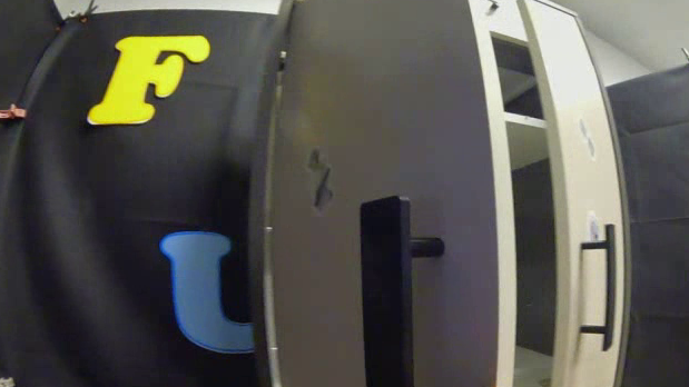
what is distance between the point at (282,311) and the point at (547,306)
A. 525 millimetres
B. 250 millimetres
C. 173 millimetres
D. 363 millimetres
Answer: A.
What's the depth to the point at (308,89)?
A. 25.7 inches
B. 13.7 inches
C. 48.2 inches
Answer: B.
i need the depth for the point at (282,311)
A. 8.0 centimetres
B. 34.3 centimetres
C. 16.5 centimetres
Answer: B.
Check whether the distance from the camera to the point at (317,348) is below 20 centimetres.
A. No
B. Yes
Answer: A.
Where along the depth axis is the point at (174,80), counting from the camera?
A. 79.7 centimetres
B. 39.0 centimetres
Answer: A.
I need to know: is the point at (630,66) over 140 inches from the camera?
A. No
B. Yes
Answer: A.
